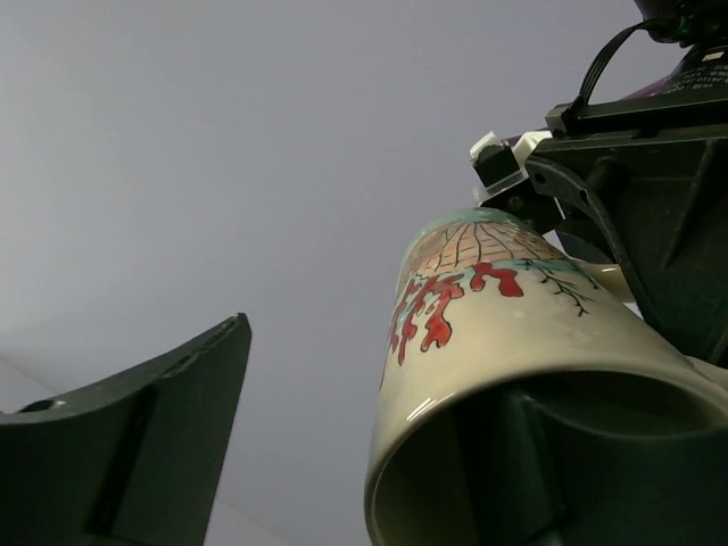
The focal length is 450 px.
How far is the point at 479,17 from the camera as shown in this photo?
2.068ft

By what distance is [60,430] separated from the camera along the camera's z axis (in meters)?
0.061

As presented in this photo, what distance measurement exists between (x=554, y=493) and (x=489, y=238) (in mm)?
99

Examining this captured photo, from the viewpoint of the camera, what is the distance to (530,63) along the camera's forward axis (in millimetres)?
648

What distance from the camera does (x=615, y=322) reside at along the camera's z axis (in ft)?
0.325

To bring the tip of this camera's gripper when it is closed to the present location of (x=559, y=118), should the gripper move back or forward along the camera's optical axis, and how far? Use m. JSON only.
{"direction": "forward", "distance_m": 0.052}

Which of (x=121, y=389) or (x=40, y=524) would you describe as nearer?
(x=40, y=524)

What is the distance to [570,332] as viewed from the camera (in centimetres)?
9.3

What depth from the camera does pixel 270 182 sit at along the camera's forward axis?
2.095ft

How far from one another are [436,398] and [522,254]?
0.065m

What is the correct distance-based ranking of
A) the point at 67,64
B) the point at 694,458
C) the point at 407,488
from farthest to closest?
the point at 67,64 > the point at 407,488 > the point at 694,458

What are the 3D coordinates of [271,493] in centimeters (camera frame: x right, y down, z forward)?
(-14.1, 33.6, 68.5)

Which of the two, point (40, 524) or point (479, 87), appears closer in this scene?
point (40, 524)

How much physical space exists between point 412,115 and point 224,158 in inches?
10.83

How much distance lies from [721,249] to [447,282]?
0.306 ft

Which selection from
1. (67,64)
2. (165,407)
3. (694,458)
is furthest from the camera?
(67,64)

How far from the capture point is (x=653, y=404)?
0.102m

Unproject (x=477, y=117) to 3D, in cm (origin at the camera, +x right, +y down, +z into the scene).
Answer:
(16.7, -23.1, 64.7)

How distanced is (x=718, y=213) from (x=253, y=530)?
71.9 centimetres

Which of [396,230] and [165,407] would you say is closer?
[165,407]

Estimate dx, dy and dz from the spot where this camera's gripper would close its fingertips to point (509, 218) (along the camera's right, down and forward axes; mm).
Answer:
(68, -42, 40)

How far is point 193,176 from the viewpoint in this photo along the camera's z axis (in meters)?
0.632

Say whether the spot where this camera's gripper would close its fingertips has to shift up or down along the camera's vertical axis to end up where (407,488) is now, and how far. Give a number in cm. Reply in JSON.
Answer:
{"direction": "down", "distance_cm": 4.4}

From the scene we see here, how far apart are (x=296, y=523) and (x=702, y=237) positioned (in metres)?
0.707

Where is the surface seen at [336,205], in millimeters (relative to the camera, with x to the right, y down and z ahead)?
(-38, -102, 646)

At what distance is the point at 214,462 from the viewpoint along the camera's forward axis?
0.121 meters

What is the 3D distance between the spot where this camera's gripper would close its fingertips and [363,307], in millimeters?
516
